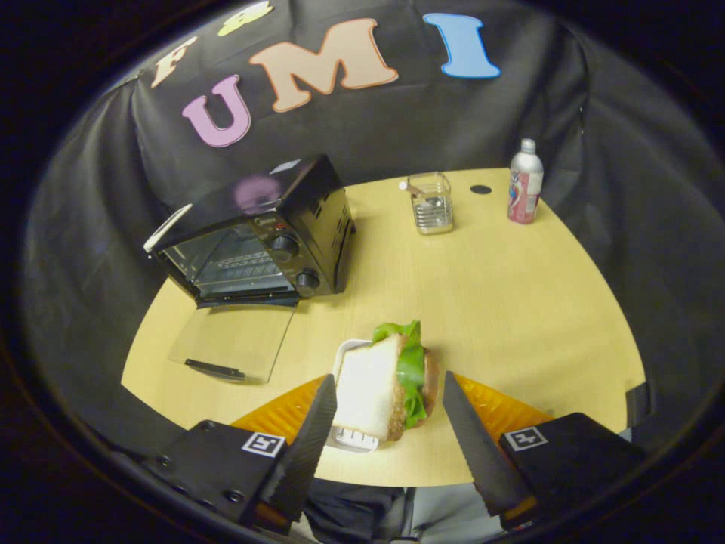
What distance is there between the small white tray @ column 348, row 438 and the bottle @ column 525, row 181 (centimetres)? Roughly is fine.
53 cm.
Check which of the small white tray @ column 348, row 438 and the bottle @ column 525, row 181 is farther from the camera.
The bottle.
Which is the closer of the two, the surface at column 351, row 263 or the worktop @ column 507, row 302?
The worktop @ column 507, row 302.
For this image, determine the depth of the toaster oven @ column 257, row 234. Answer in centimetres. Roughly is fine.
30 cm.
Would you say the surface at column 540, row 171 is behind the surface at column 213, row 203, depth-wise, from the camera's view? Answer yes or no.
No.
